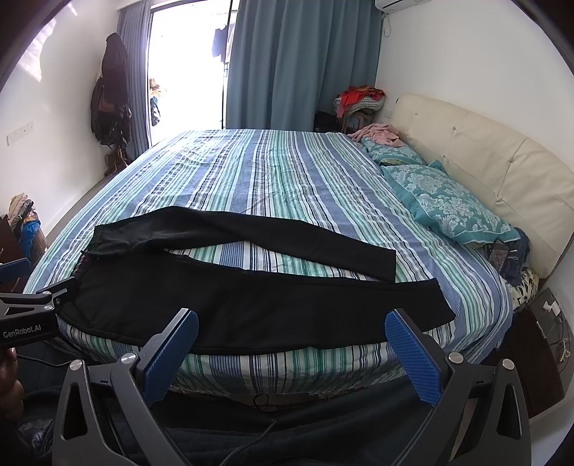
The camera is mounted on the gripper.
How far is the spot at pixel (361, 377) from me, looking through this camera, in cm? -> The depth is 37.4 centimetres.
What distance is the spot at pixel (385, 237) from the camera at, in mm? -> That's 628 millimetres.
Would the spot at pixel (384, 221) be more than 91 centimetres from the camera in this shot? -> nope
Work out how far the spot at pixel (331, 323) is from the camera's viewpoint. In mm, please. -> Depth: 378 millimetres.
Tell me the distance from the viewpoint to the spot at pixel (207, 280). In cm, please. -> Roughly 41.8 centimetres.
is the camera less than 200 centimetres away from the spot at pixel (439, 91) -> yep
